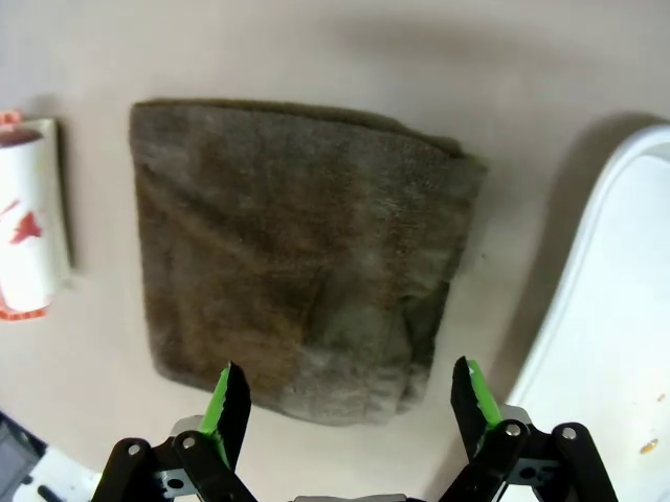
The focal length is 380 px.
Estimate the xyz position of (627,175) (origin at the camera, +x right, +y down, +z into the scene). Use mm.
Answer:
(131, -38, 133)

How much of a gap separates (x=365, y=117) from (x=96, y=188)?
0.529 ft

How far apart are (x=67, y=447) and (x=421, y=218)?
506mm

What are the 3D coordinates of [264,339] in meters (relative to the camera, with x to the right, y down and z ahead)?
(-0.037, 0.041, 0.193)

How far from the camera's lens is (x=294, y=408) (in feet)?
0.677

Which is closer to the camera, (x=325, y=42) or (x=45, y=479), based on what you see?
(x=325, y=42)

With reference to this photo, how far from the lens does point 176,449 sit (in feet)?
0.300

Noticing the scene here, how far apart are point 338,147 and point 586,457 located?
0.451ft

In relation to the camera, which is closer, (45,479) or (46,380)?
(46,380)

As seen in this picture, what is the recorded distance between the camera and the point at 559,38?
0.397ft

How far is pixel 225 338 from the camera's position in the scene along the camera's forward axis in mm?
199

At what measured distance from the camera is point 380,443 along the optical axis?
0.228m

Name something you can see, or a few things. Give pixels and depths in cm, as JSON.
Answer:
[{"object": "cloth", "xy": [304, 241], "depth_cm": 16.8}]

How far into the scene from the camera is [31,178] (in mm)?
164

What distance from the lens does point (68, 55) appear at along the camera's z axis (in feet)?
0.536

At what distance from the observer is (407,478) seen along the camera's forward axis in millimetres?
239

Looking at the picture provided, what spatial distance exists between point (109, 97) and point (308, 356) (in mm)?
177

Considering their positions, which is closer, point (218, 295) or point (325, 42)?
point (325, 42)
